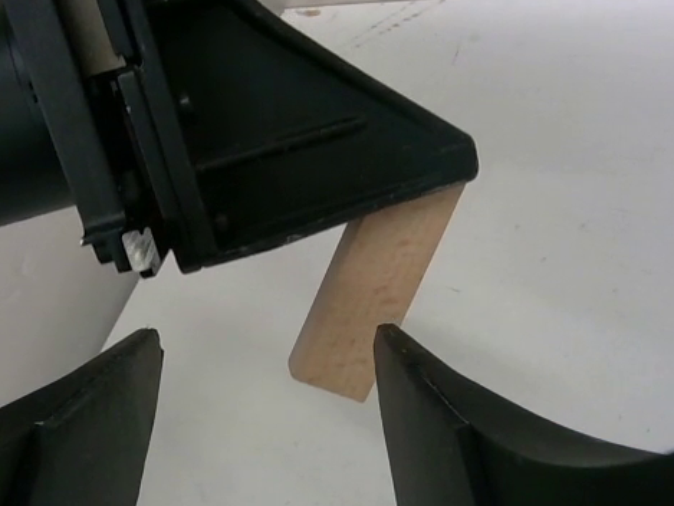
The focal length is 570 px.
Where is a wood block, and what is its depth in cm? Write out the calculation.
Pixel: (385, 252)
Opposite edges: (323, 387), (407, 203)
Span in pixels = sqrt((407 - 323)^2 + (387 - 203)^2) = 202 px
Actual span: about 5.8 cm
Distance = focal length * actual span / span in pixels = 570 * 5.8 / 202 = 16.4 cm
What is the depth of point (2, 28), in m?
0.126
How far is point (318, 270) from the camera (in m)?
0.523
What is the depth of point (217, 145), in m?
0.141
